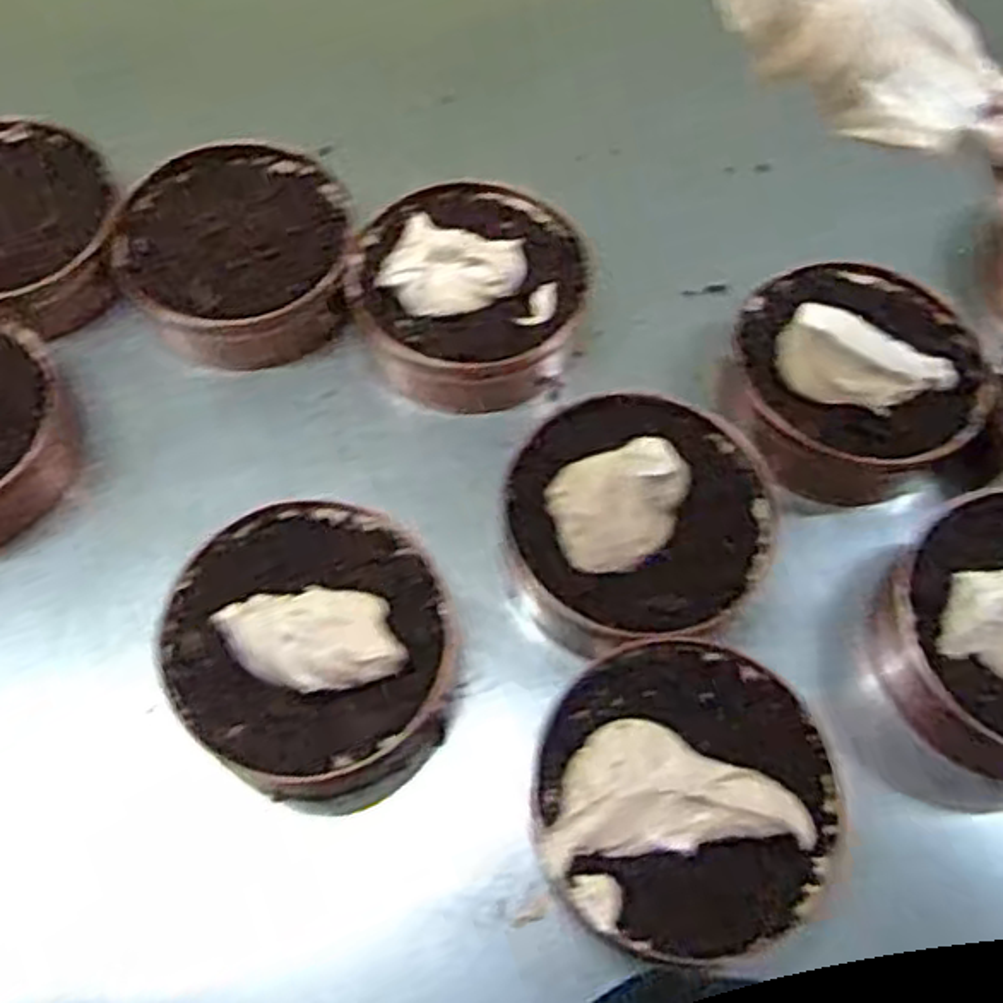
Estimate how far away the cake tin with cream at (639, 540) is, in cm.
56.8
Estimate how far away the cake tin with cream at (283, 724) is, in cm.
53.1
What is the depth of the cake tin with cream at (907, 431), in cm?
62.1
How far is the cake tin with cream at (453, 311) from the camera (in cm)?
65.6
